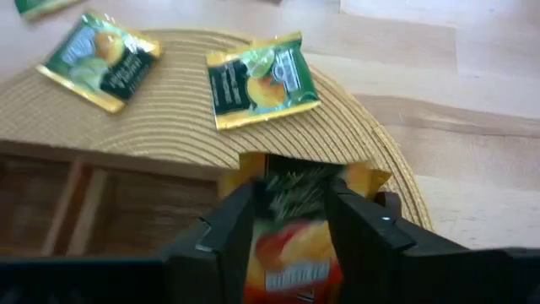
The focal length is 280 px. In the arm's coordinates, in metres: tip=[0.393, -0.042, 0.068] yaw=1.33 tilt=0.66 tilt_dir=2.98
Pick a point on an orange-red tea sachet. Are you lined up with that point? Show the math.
Orange-red tea sachet: pixel (290, 252)
Where the gripper would land, going straight down: (293, 200)
Error right in the picture ≈ -0.002 m
Error up in the picture ≈ -0.023 m
Picture right, in the arm's axes = (cos(yaw), sin(yaw)) = (cos(1.33), sin(1.33)) = (0.238, 0.971)
Picture up, in the arm's axes = (-sin(yaw), cos(yaw)) = (-0.971, 0.238)
Move = error right * picture right + error up * picture up = -0.002 * (0.238, 0.971) + (-0.023) * (-0.971, 0.238) = (0.022, -0.007) m
Goal = tip + move = (0.393, -0.042) + (0.022, -0.007) = (0.415, -0.049) m
Distance to move = sqrt(0.022^2 + (-0.007)^2) = 0.023 m
Lined up (within 0.02 m)? 0.023 >= 0.02, so no
